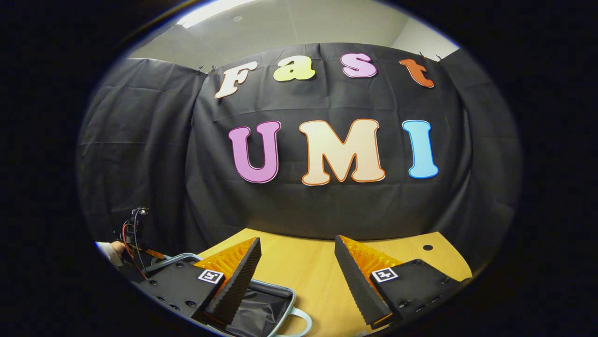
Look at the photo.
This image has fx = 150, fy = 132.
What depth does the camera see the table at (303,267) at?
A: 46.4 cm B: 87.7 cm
A: 46.4 cm
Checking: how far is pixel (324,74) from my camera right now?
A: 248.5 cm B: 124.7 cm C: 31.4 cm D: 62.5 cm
D: 62.5 cm
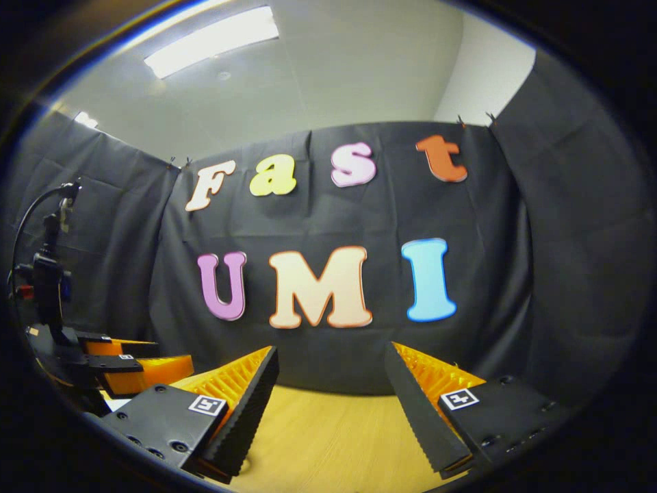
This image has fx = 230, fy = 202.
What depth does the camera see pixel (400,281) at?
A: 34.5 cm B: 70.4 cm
B: 70.4 cm
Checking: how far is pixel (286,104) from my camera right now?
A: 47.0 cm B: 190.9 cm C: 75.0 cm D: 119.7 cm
B: 190.9 cm
